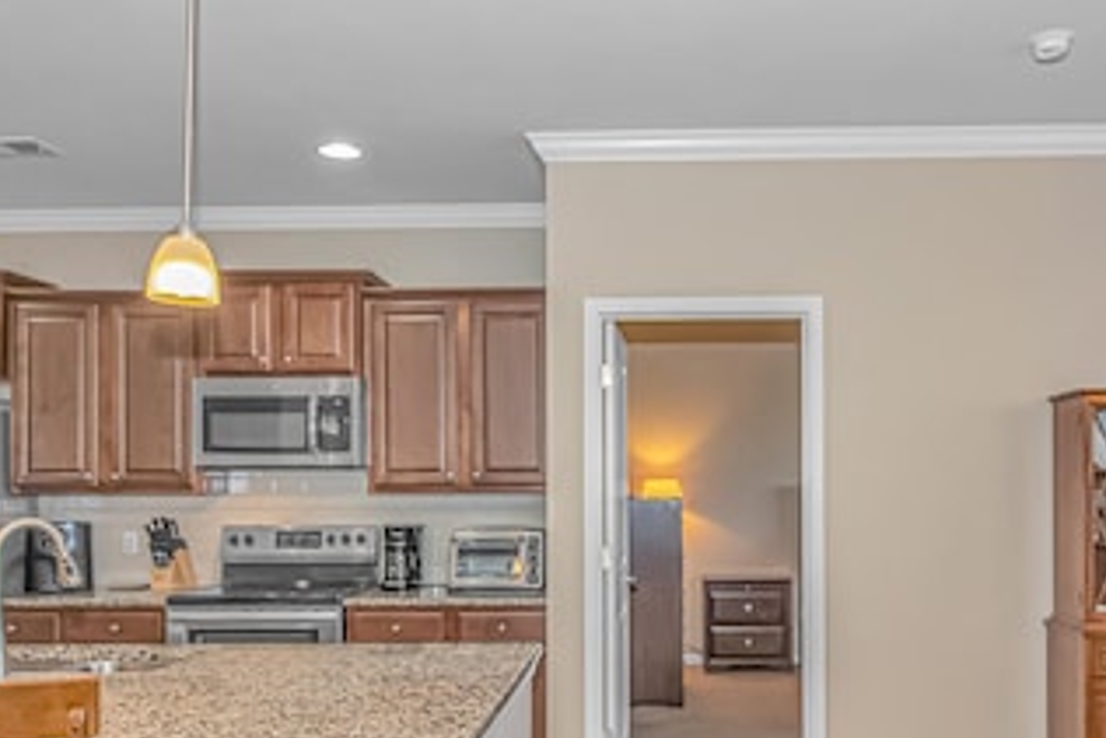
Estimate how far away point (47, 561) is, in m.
5.215
